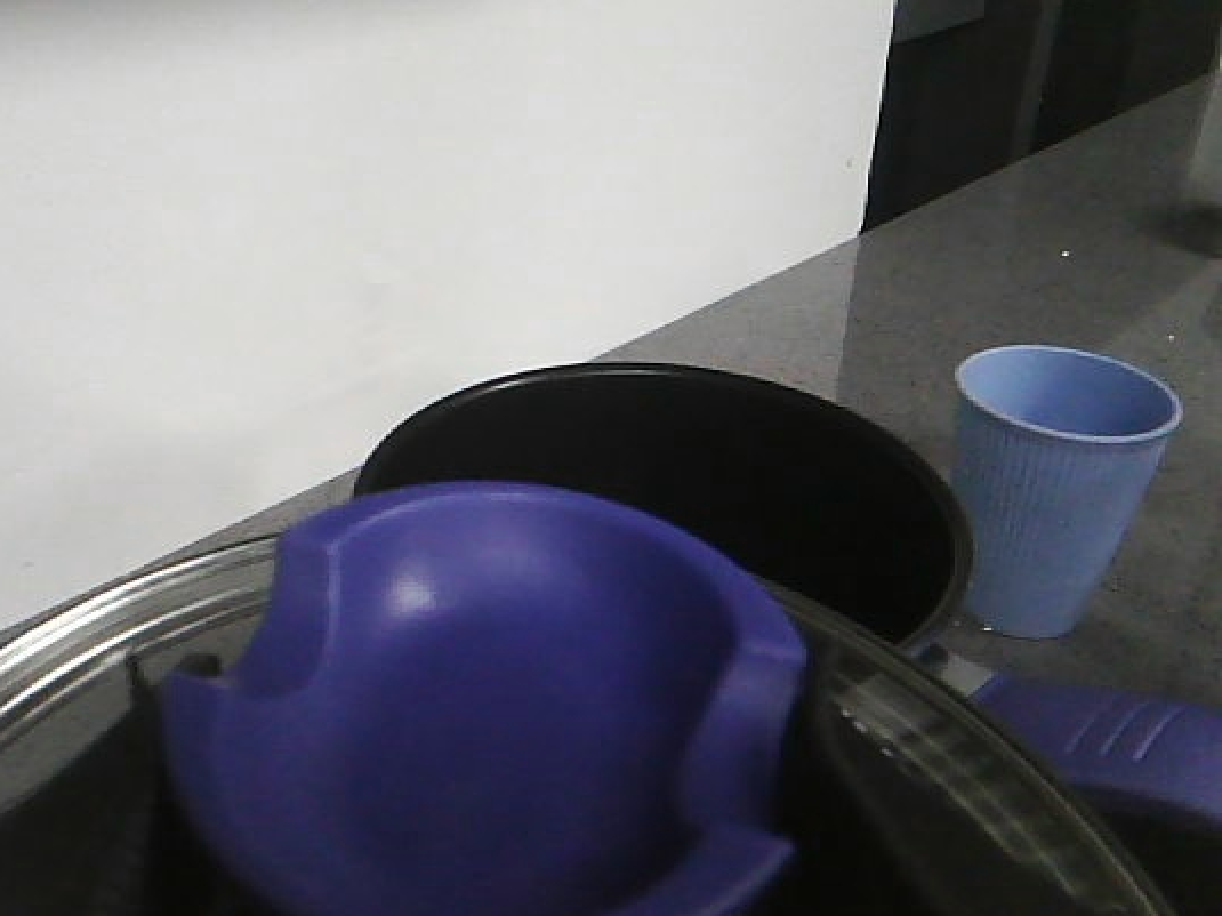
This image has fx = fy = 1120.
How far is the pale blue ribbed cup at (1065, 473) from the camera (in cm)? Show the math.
Actual span ≈ 12.1 cm
Edge pixels: (1059, 635), (1071, 350)
Span in pixels = sqrt((1071 - 1059)^2 + (635 - 350)^2) = 285 px
Distance = focal length * actual span / span in pixels = 1120 * 12.1 / 285 = 47.6 cm
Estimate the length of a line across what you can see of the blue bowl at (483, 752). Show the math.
Actual span ≈ 5.2 cm
Edge pixels: (167, 712), (778, 751)
Span in pixels = sqrt((778 - 167)^2 + (751 - 712)^2) = 612 px
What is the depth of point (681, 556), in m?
0.115
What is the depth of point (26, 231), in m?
0.430
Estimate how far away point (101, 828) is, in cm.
8.7
